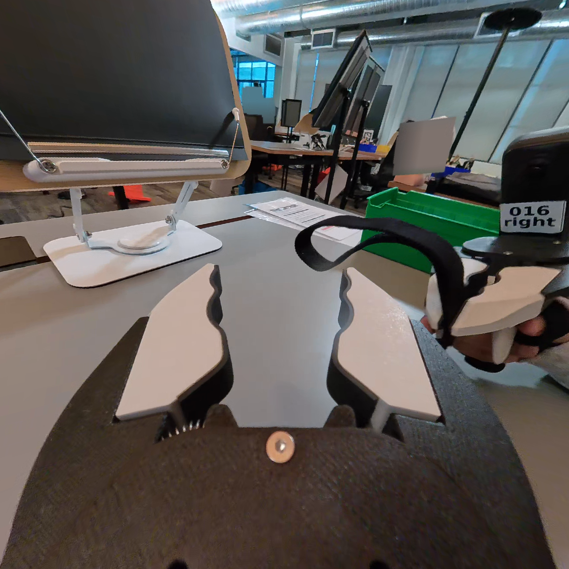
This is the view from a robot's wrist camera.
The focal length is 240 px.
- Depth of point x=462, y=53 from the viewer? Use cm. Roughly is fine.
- Looks like 492 cm.
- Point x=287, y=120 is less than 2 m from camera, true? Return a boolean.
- false
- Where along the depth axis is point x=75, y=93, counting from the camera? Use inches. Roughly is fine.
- The camera is 9 in from point x=75, y=93.
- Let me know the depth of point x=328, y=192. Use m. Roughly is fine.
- 1.22 m, roughly.
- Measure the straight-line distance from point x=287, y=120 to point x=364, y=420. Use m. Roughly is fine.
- 3.92 m
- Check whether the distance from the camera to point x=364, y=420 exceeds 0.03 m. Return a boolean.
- true
